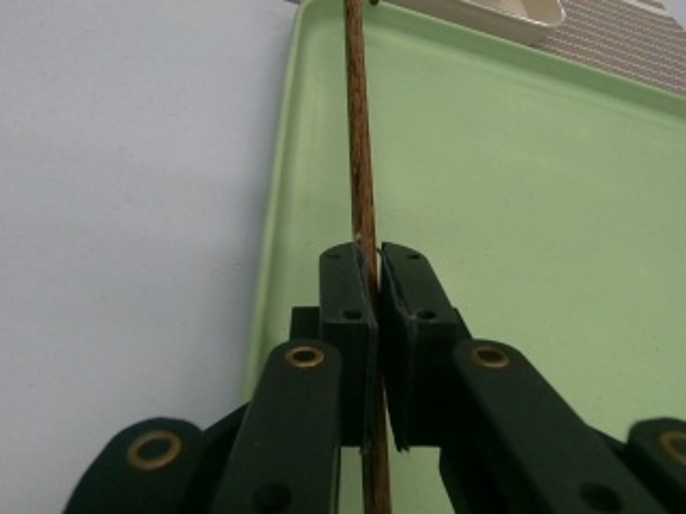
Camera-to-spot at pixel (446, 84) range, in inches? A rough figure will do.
9 inches
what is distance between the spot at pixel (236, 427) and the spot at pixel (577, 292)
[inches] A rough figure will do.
6 inches
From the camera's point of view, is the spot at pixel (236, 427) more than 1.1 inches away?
yes
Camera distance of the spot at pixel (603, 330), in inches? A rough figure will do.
7 inches
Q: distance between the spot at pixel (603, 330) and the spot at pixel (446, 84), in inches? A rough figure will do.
5 inches
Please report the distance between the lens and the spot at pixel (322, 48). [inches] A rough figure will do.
8 inches
